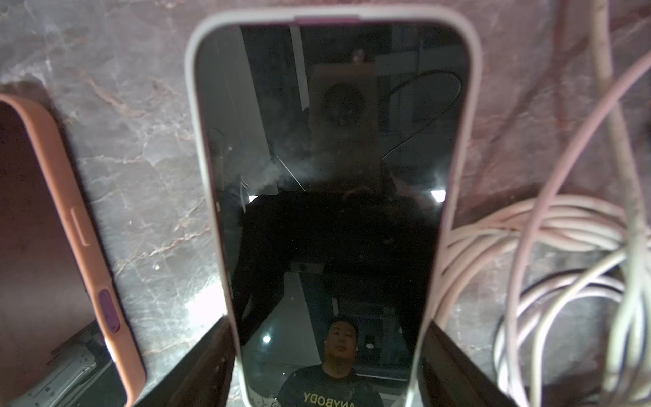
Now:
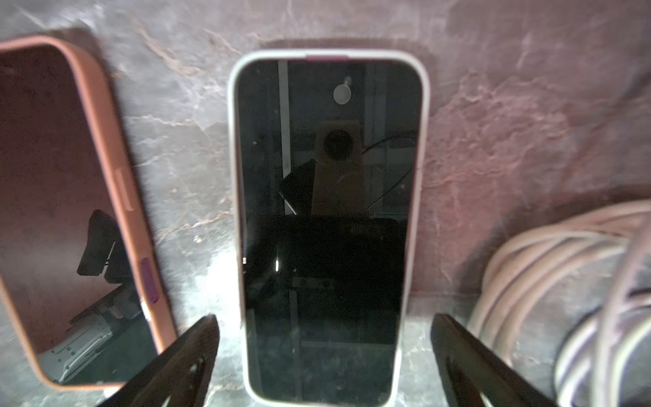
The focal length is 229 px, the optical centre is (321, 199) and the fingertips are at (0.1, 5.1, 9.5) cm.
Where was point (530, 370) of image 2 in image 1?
[473, 357]
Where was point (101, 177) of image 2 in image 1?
[57, 216]
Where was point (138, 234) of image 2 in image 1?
[96, 267]
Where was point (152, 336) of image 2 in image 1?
[115, 366]
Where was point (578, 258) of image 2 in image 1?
[489, 253]
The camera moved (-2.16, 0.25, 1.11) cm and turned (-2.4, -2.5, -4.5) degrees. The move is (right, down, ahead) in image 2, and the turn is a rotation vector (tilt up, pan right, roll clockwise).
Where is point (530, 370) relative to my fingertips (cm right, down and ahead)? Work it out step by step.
In image 1: (473, 357)
Lens distortion: small
Without the rotation = (473, 357) rotated by (2.4, 2.5, 4.5) degrees = (470, 359)
Parallax in x = 470 - 530 = -60 px
Pixels from centre = 470 - 321 = 149 px
Depth = (focal length * move right - pixels from centre * move ahead) / parallax = (229 * (-2.16) - 149 * 1.11) / (-60) = (-494.64 - 165.39) / (-60) = -660.03 / (-60) = 11.0 cm
Right of the camera: about 10.1 cm
Down from the camera: about 7.7 cm
Offset = (right, down, depth) - fingertips = (10.1, 7.7, 11.0) - (0.1, 5.1, 9.5) = (10.0, 2.6, 1.5) cm
Between the fingers? no
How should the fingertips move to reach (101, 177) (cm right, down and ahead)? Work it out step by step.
In image 1: (57, 216)
Lens distortion: small
Without the rotation = (57, 216) rotated by (2.4, 2.5, 4.5) degrees = (79, 186)
Parallax in x = 79 - 101 = -22 px
Pixels from centre = 79 - 321 = -242 px
Depth = (focal length * move right - pixels from centre * move ahead) / parallax = (229 * (-2.16) - (-242) * 1.11) / (-22) = (-494.64 - (-268.62)) / (-22) = -226.02 / (-22) = 10.3 cm
Right of the camera = (x - centre x) * depth / focal length = (101 - 321) * 10.3 / 229 = -9.9 cm
Down from the camera = (y - centre y) * depth / focal length = (177 - 199) * 10.3 / 229 = -1.0 cm
Offset = (right, down, depth) - fingertips = (-9.9, -1.0, 10.3) - (0.1, 5.1, 9.5) = (-10.0, -6.1, 0.8) cm
Between the fingers? no
